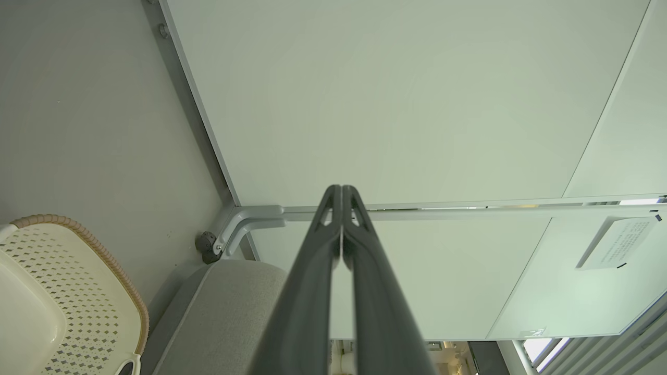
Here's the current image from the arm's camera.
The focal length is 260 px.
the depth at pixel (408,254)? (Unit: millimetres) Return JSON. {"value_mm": 1044}
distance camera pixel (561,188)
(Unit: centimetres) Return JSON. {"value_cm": 82.4}
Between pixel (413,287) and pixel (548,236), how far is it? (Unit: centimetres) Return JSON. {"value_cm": 57.0}
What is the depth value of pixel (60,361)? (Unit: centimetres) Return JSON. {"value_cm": 37.6}
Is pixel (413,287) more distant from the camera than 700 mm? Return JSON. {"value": true}
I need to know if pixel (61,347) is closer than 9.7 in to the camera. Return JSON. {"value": false}
